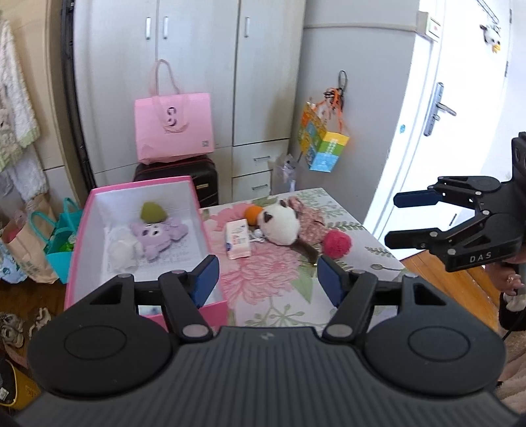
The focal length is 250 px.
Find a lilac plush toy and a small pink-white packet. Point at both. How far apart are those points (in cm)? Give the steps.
Lilac plush toy: pixel (158, 235), depth: about 41.3 cm
Small pink-white packet: pixel (237, 239), depth: about 45.4 cm
Gap in the image plane: about 14.3 cm
Depth gap = 45.4 - 41.3 = 4.1 cm
Distance = sqrt(gap in the image plane^2 + depth gap^2) = sqrt(14.3^2 + 4.1^2) = 14.9 cm
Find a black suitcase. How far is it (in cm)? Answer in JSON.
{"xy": [205, 174], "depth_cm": 96.1}
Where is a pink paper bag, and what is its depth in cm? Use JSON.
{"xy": [174, 128], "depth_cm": 88.8}
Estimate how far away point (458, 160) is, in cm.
93.3
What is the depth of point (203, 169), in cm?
96.4
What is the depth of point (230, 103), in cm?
106.9
